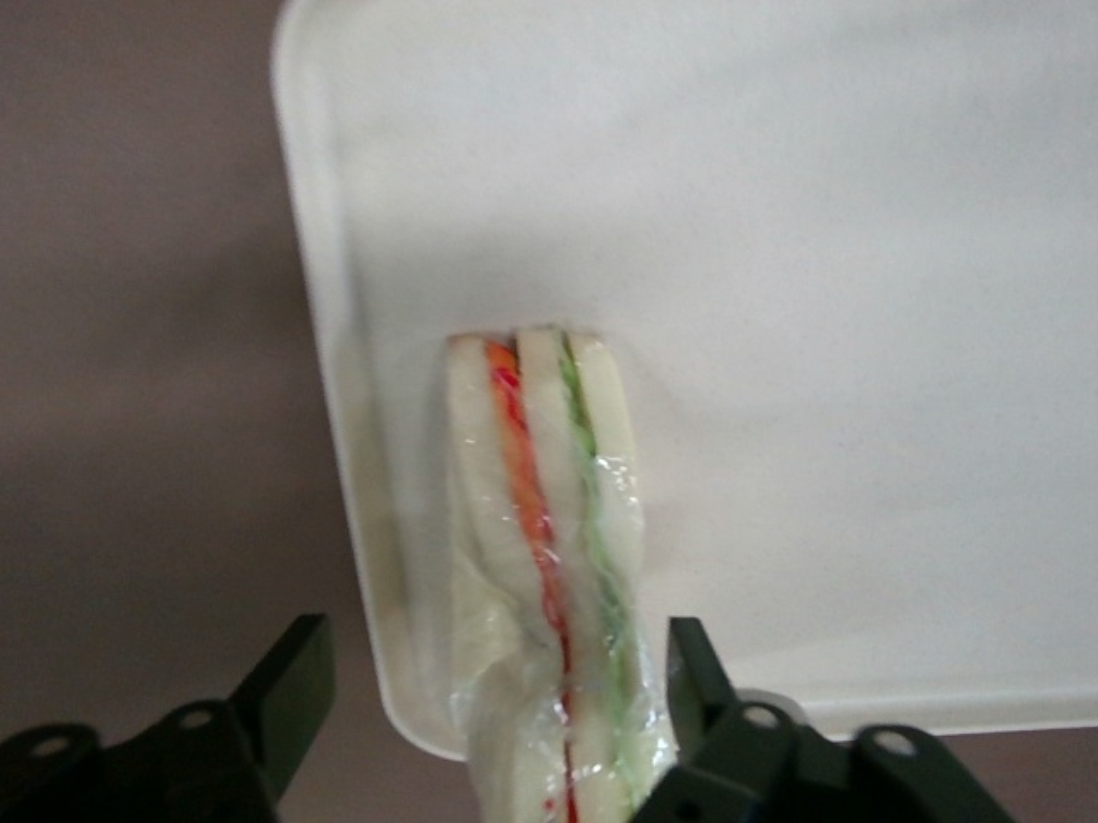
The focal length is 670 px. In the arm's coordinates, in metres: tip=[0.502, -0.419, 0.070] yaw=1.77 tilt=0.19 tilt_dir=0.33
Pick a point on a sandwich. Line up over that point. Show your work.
Sandwich: at (549, 516)
Going straight down, the gripper lands at: (506, 598)
Offset right in the image ≈ 0.012 m
Offset up in the image ≈ 0.019 m
Image right, in the arm's axes = (cos(yaw), sin(yaw)) = (cos(1.77), sin(1.77)) = (-0.198, 0.980)
Image up, in the arm's axes = (-sin(yaw), cos(yaw)) = (-0.980, -0.198)
Move = offset right · image right + offset up · image up = 0.012 · (-0.198, 0.980) + 0.019 · (-0.980, -0.198) = (-0.021, 0.008) m
Target = tip + move = (0.502, -0.419) + (-0.021, 0.008) = (0.481, -0.411) m
Length of the move = √((-0.021)² + 0.008²) = 0.022 m
Lined up already (within 0.02 m)? 0.022 ≥ 0.02, so no
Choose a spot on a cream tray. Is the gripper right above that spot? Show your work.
Cream tray: at (824, 343)
Going straight down, the gripper lands at: (506, 598)
Offset right in the image ≈ 0.099 m
Offset up in the image ≈ 0.056 m
Image right, in the arm's axes = (cos(yaw), sin(yaw)) = (cos(1.77), sin(1.77)) = (-0.198, 0.980)
Image up, in the arm's axes = (-sin(yaw), cos(yaw)) = (-0.980, -0.198)
Move = offset right · image right + offset up · image up = 0.099 · (-0.198, 0.980) + 0.056 · (-0.980, -0.198) = (-0.074, 0.086) m
Target = tip + move = (0.502, -0.419) + (-0.074, 0.086) = (0.428, -0.333) m
Length of the move = √((-0.074)² + 0.086²) = 0.113 m
Lined up (within 0.02 m)? 0.113 ≥ 0.02, so no
